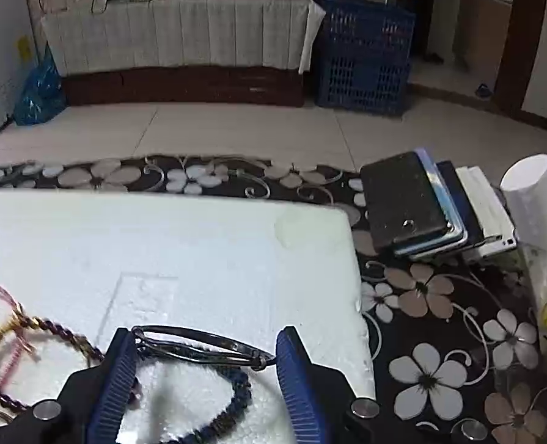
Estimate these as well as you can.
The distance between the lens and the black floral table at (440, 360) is 26.2 centimeters.
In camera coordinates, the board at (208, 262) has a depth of 19.1 centimeters.
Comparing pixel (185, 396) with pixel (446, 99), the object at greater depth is pixel (446, 99).
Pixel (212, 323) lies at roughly 16.3 centimeters from the camera.
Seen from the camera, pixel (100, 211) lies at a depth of 21.4 centimeters.
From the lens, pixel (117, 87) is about 153.9 centimeters away.
